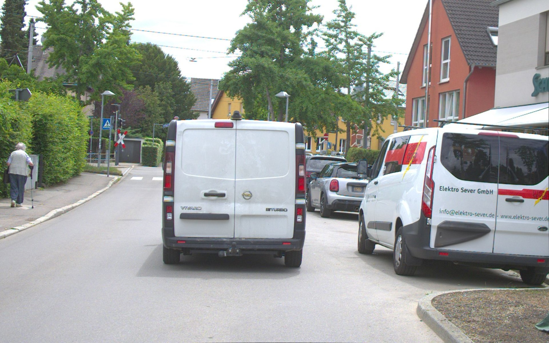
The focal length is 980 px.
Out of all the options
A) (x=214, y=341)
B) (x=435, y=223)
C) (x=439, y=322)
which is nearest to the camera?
(x=214, y=341)

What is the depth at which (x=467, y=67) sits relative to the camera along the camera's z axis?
4430cm

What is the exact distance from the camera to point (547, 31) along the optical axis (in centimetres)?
3040

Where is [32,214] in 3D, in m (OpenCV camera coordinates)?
(-5.33, 1.02, 21.73)

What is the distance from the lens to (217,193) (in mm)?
11962

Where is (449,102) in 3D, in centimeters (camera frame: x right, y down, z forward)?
(847, -311, 4680)

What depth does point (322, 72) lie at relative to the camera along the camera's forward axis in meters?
52.9

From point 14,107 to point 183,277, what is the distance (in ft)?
45.2

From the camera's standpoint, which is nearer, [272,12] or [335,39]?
[272,12]

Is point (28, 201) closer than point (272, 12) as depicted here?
Yes

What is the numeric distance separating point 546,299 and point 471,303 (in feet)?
4.65

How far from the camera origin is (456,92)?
45.8 m

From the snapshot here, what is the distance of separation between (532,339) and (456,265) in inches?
189

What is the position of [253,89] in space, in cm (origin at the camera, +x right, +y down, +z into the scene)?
(-89, -362, 4547)

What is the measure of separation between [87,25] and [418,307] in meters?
45.6

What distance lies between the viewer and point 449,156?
12.0m

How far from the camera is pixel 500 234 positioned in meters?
11.9

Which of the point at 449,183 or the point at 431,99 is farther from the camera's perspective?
the point at 431,99

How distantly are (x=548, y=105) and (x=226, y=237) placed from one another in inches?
779

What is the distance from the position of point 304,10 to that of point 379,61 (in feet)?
32.6

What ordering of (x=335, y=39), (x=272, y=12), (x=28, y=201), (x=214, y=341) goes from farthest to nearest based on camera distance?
(x=335, y=39)
(x=272, y=12)
(x=28, y=201)
(x=214, y=341)

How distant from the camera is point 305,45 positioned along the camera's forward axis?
55.0 metres

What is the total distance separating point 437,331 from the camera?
8.33 m
